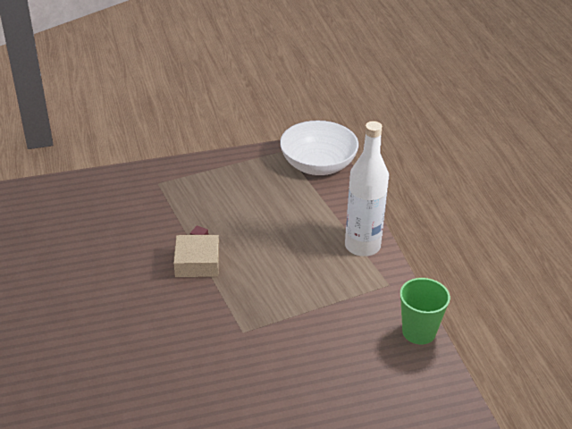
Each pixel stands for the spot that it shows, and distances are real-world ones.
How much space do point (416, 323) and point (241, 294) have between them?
1.174 ft

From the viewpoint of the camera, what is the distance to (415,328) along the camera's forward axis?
1672mm

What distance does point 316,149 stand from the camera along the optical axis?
2.170 m

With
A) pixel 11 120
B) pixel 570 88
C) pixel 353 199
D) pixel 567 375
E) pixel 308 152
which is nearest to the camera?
pixel 353 199

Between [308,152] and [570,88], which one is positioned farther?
[570,88]

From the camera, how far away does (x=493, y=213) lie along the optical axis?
3243 millimetres

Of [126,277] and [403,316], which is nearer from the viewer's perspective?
[403,316]

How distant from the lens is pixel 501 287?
295.0 cm

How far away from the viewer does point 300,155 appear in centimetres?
215.2

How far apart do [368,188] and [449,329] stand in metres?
1.157

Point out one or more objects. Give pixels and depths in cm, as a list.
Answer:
- bottle (366, 197): 179.0 cm
- bowl (319, 147): 217.3 cm

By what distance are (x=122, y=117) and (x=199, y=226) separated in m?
1.875

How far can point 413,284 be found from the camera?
1700 millimetres

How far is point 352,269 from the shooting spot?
1858 mm

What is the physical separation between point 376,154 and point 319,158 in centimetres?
40.4

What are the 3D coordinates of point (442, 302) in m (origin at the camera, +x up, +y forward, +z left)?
(-0.164, 1.690, -0.292)

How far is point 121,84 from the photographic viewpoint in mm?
3869

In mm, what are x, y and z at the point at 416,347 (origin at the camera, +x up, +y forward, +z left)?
(-249, 1698, -245)
